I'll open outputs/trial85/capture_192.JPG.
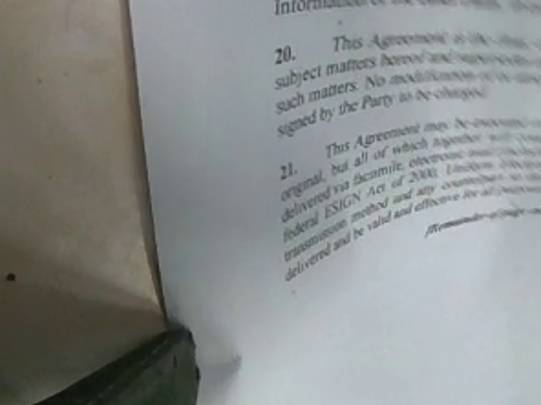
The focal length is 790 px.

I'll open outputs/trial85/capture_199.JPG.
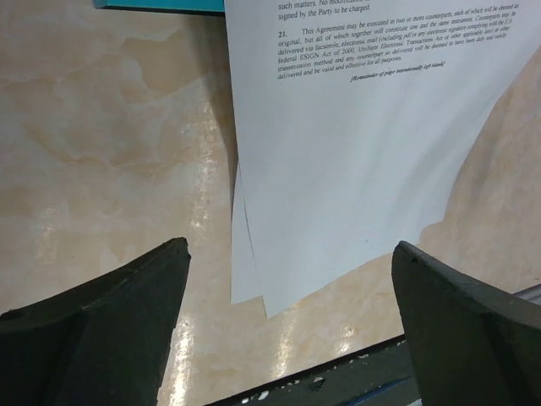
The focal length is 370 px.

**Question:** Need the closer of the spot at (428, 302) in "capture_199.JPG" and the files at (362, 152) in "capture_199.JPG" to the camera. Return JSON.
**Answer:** {"answer": "spot at (428, 302) in \"capture_199.JPG\""}

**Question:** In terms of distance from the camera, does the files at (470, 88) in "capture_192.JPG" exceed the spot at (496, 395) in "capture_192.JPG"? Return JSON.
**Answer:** {"answer": false}

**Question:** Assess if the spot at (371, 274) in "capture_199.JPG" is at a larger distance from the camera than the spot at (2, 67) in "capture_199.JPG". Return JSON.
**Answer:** {"answer": true}

